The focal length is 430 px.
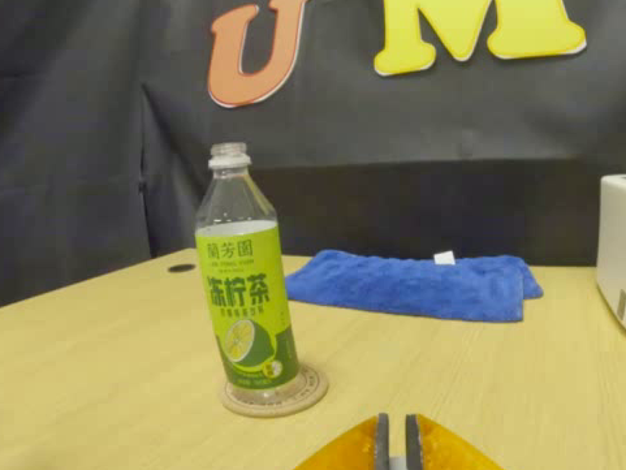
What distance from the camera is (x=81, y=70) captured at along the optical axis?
0.973 meters

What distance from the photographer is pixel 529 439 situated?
198 millimetres

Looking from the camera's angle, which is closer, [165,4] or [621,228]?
[621,228]

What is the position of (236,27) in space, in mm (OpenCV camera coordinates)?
(-209, -546, 862)

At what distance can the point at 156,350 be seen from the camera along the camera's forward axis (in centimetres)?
39.7

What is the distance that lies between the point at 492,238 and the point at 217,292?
0.450m

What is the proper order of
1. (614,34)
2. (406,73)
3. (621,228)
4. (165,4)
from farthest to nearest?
(165,4) > (406,73) > (614,34) > (621,228)

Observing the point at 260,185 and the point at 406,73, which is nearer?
the point at 406,73

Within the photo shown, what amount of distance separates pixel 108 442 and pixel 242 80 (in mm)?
817

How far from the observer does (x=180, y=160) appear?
1.003 m

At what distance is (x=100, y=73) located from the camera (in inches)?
39.79

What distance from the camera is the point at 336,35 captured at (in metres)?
0.691

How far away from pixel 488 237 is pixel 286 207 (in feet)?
1.264

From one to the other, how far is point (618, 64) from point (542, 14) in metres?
0.143

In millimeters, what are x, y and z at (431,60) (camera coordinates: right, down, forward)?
(174, -316, 586)

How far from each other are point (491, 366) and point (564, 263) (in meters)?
0.324

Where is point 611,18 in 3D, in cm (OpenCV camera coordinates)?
(38.6, -35.0, 38.6)

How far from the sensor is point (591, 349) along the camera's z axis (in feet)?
0.957

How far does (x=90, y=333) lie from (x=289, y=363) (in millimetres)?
315

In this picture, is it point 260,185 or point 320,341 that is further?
point 260,185

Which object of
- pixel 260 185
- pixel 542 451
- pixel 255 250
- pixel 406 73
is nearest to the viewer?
pixel 542 451

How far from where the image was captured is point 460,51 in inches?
21.75

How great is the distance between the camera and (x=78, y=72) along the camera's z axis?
96.7 centimetres
